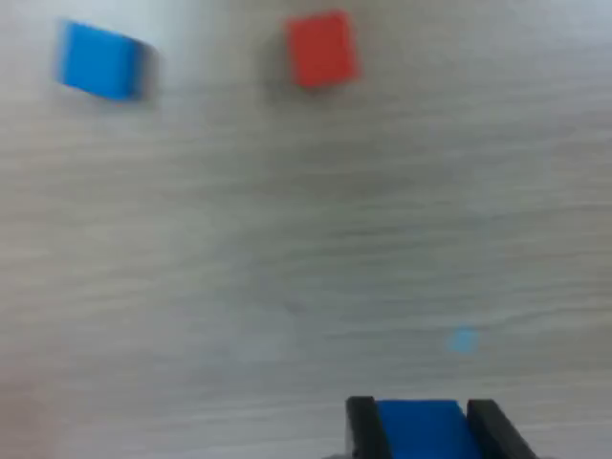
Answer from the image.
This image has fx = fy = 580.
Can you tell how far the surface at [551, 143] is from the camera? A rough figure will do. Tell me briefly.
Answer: The surface at [551, 143] sits 27 cm from the camera.
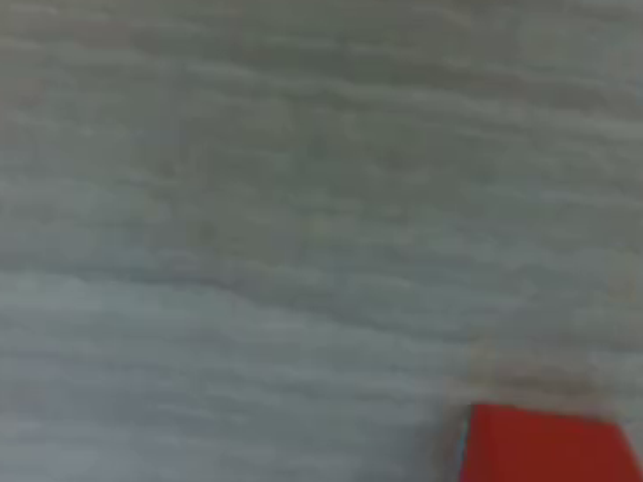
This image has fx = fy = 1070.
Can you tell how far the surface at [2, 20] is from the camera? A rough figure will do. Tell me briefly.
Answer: The surface at [2, 20] sits 16 cm from the camera.
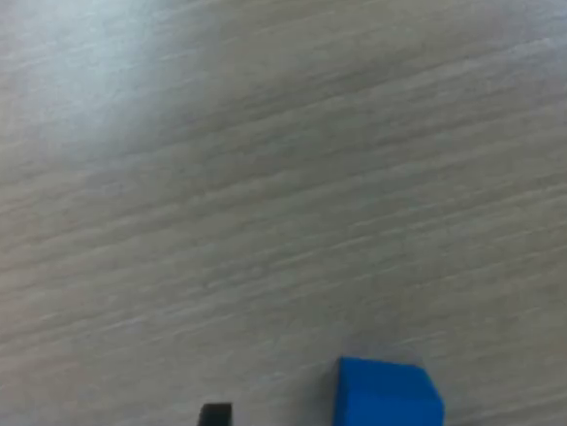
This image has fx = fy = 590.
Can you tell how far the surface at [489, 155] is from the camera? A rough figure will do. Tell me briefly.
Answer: The surface at [489, 155] sits 17 cm from the camera.
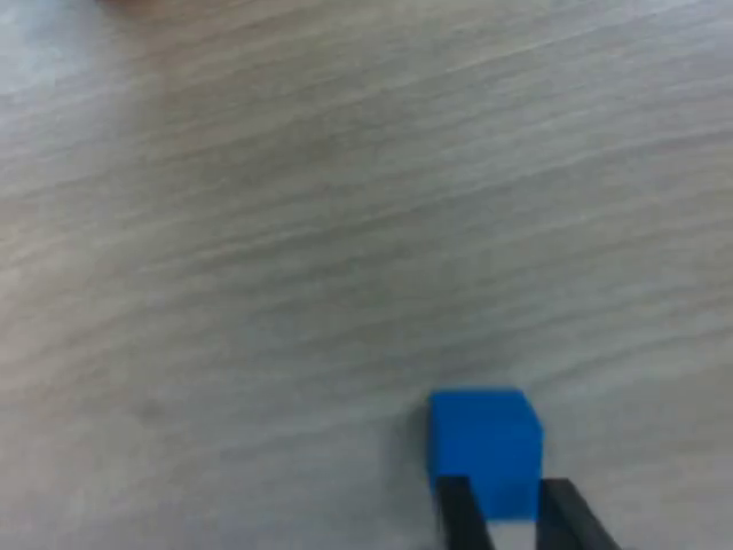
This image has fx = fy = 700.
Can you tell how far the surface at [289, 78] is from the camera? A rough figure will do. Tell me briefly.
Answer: The surface at [289, 78] sits 17 cm from the camera.
